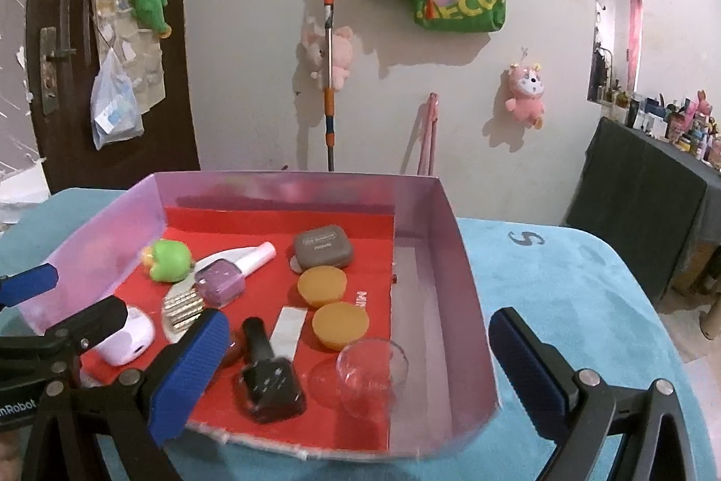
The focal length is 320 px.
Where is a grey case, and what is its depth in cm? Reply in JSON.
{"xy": [323, 249], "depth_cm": 26.3}
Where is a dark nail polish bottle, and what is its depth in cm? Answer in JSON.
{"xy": [267, 377], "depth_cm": 15.9}
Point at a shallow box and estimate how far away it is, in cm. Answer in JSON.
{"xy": [453, 274], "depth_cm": 20.5}
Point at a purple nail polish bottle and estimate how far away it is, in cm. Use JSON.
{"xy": [220, 281], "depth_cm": 23.0}
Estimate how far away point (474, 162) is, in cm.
123.4
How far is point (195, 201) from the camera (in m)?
0.313
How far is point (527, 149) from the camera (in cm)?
116.8
